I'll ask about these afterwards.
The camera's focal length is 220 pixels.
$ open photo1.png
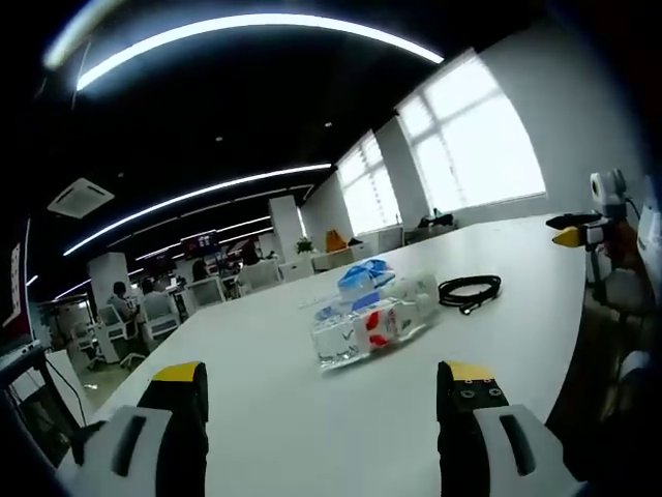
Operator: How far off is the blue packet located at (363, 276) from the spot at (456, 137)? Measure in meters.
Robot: 2.58 metres
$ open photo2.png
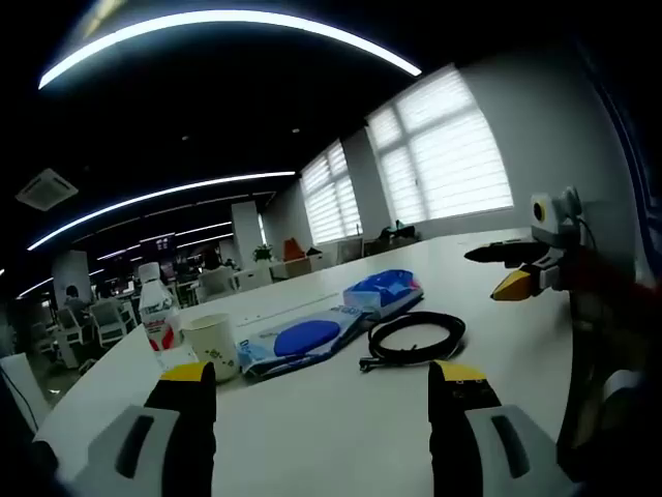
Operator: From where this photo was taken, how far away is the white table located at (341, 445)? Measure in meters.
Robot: 0.12 metres
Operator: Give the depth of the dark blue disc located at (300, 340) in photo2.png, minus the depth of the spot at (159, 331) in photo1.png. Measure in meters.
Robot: -1.82 metres
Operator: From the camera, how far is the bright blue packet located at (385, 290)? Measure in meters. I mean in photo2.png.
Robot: 0.37 metres
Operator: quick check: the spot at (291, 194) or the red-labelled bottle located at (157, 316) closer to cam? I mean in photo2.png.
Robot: the red-labelled bottle located at (157, 316)
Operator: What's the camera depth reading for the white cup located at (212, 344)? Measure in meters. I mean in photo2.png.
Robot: 0.24 metres
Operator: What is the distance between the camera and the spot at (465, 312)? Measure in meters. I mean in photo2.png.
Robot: 0.30 metres
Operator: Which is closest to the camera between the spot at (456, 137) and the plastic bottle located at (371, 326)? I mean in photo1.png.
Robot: the plastic bottle located at (371, 326)
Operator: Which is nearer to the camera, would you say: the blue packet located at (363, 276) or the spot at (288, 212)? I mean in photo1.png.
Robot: the blue packet located at (363, 276)
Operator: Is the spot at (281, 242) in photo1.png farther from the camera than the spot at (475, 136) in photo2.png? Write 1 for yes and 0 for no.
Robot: 1
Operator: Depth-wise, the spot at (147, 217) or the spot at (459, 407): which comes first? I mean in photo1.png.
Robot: the spot at (459, 407)
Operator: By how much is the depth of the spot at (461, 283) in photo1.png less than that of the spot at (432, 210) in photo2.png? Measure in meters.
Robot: 2.13 metres
